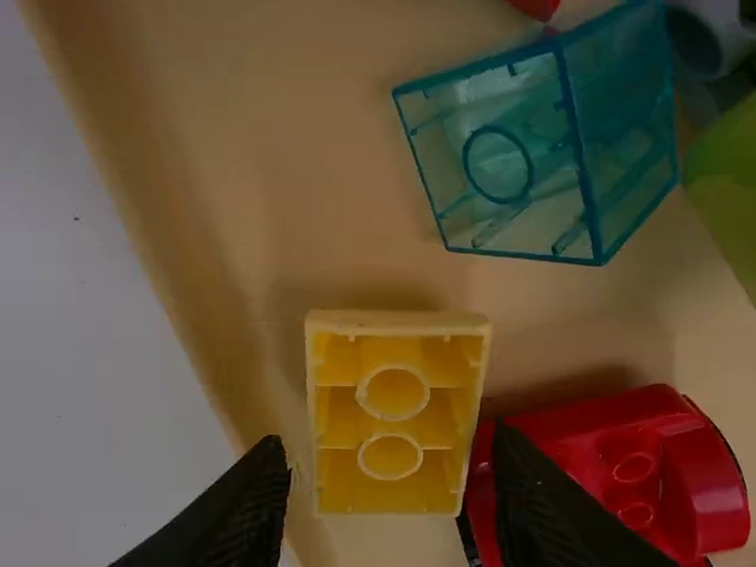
Is the strip of image to the left of the translucent teal brick at [507, 167] narrower than the strip to its right?
Answer:
No.
If this photo were flipped upside down, would the yellow brick at [395, 471] appear below the translucent teal brick at [507, 167]?
Answer:
No.
